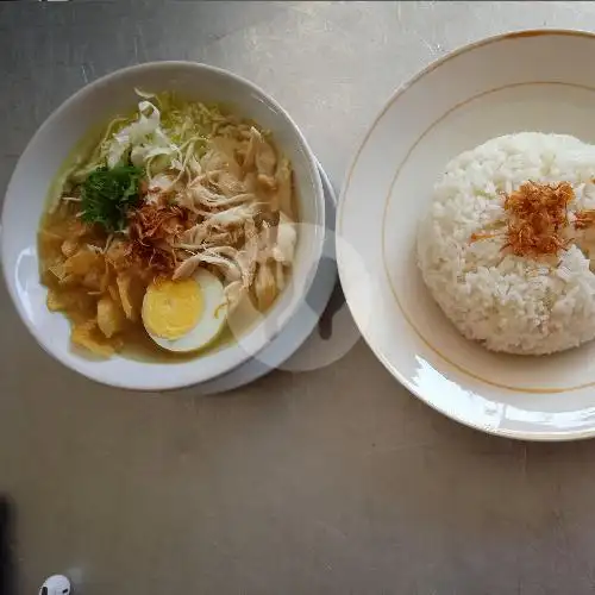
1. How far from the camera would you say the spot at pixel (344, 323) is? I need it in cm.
66.9 centimetres.
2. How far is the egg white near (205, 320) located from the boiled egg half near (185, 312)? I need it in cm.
approx 1.3 centimetres
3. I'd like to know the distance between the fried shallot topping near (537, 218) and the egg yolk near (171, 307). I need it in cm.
approx 20.9 centimetres
